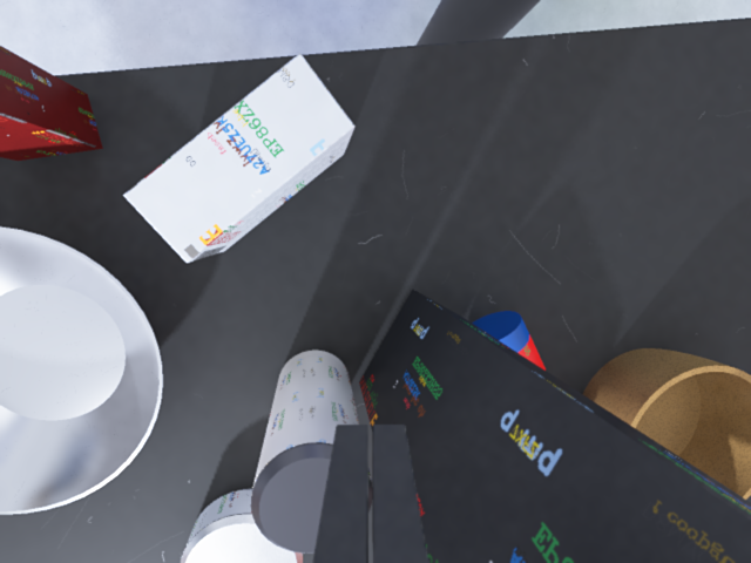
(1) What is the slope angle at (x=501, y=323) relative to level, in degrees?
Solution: Approximately 90 deg
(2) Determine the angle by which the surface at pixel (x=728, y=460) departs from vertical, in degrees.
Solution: Approximately 3 deg
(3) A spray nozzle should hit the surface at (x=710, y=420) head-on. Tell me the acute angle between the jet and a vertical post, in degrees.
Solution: Approximately 80 deg
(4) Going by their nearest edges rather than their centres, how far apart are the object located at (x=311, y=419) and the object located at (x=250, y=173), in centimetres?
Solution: Approximately 9.1 centimetres
